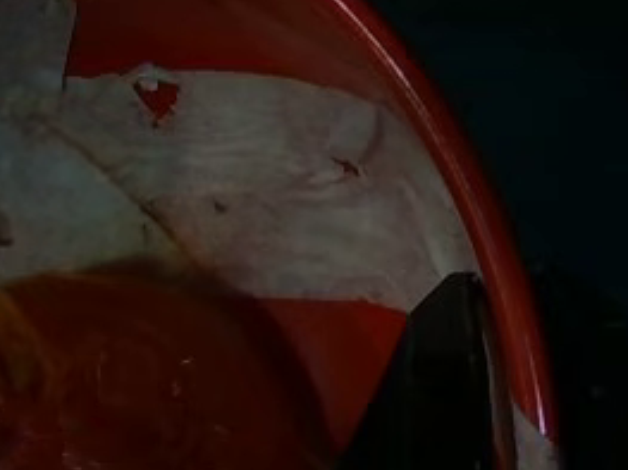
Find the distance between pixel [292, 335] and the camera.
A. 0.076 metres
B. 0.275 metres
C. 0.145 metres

C. 0.145 metres

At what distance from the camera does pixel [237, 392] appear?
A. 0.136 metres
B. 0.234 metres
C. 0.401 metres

A. 0.136 metres

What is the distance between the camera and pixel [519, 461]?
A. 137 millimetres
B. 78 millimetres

B. 78 millimetres

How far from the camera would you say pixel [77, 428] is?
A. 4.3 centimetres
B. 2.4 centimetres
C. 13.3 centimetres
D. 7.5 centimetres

C. 13.3 centimetres

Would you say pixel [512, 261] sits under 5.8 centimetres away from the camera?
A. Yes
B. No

B. No

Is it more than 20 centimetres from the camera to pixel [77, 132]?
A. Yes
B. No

B. No

